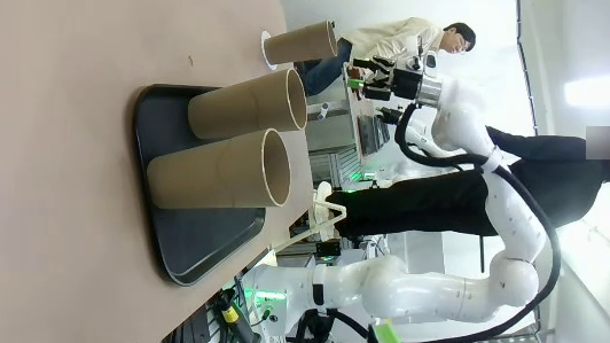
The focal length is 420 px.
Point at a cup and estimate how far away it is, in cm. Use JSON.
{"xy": [264, 102], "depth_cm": 51.9}
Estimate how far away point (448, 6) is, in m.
2.586
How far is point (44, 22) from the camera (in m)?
0.333
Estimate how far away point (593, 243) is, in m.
2.444
